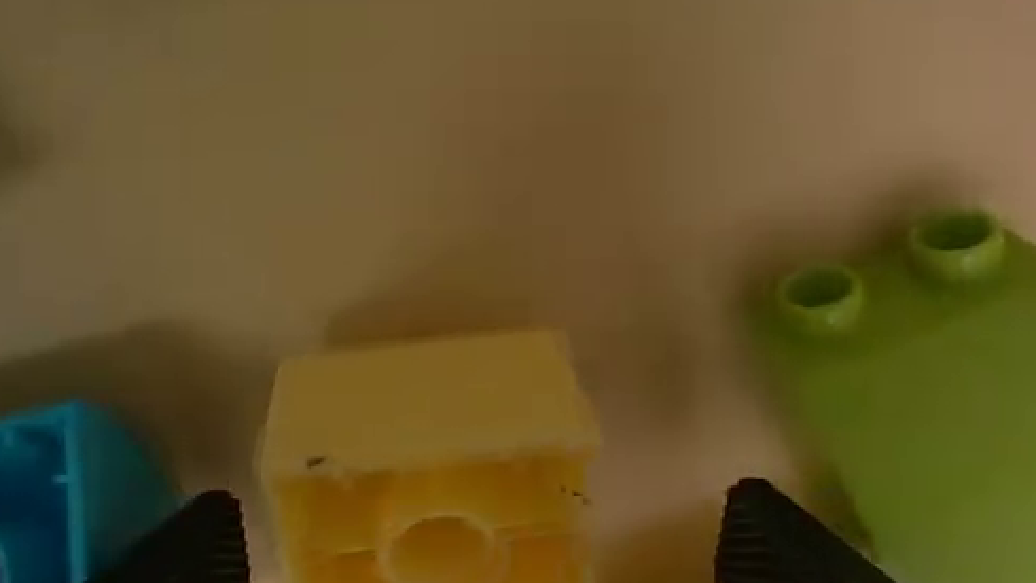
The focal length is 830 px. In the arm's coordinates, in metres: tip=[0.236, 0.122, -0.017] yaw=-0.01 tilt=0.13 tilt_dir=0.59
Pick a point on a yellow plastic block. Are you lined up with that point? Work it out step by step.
Yellow plastic block: pixel (445, 562)
Where the gripper would land: (486, 533)
Offset right in the image ~ -0.005 m
Offset up in the image ~ 0.001 m
Image right, in the arm's axes = (cos(yaw), sin(yaw)) = (cos(-0.01), sin(-0.01)) = (1.000, -0.010)
Image up, in the arm's axes = (-sin(yaw), cos(yaw)) = (0.010, 1.000)
Move = offset right * image right + offset up * image up = -0.005 * (1.000, -0.010) + 0.001 * (0.010, 1.000) = (-0.005, 0.001) m
Target = tip + move = (0.236, 0.122) + (-0.005, 0.001) = (0.231, 0.123) m
Distance to move = sqrt((-0.005)**2 + 0.001**2) = 0.005 m
Lined up (within 0.02 m)? 0.005 < 0.02, so yes
